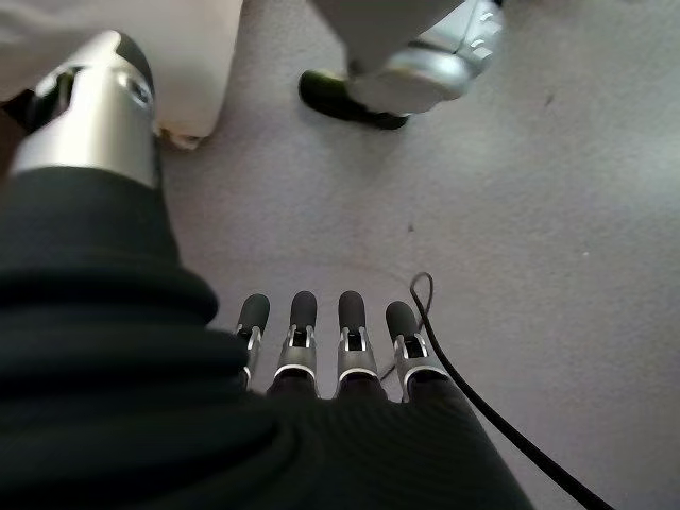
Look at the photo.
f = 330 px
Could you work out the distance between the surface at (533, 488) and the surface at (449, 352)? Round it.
31 cm

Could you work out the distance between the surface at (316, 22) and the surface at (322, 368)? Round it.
56 cm

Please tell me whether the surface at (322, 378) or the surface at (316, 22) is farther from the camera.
The surface at (322, 378)

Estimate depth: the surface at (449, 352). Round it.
59 cm

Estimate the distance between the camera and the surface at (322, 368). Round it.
60 cm

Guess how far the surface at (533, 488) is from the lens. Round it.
63 cm

